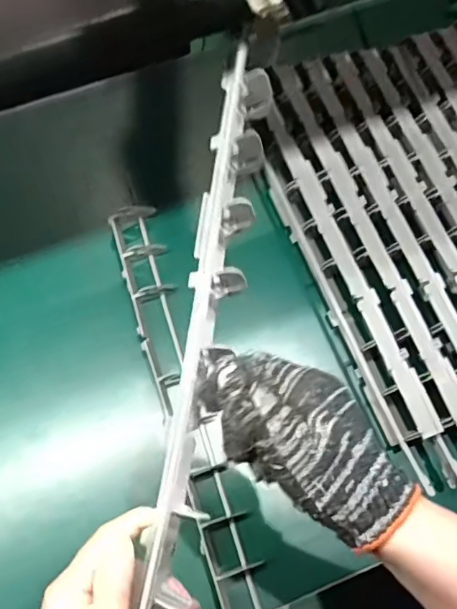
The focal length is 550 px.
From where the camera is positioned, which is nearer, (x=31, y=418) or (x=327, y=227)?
(x=31, y=418)

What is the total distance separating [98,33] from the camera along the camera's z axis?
2.288 feet

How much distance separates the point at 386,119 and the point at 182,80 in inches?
9.72

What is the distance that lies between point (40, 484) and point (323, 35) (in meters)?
0.576

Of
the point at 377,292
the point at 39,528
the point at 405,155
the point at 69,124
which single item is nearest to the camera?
the point at 39,528

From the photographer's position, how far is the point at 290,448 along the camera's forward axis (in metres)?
0.276

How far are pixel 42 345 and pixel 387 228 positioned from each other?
0.364 m

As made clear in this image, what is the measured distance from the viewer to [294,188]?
1.905 feet

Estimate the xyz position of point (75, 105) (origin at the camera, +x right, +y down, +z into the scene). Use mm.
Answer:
(-184, -236, 672)

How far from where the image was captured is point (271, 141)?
1.954ft

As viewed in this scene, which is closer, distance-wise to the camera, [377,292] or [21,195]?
[377,292]

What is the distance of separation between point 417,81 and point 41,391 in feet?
1.705

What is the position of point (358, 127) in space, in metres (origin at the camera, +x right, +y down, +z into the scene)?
(0.136, -0.185, 0.616)

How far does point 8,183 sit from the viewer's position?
27.12 inches

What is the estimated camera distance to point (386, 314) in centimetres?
54.0

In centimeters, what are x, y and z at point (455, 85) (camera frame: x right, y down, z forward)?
(24.4, -23.4, 64.1)

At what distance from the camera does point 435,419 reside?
19.94 inches

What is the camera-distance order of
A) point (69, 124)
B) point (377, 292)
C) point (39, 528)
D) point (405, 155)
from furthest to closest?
point (69, 124) > point (405, 155) > point (377, 292) > point (39, 528)

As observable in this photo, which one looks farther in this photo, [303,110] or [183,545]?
[303,110]

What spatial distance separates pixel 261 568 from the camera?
488 mm

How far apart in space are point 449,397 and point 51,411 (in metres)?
0.375

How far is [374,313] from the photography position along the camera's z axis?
53.4 centimetres

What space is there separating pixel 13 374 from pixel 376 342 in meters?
0.352
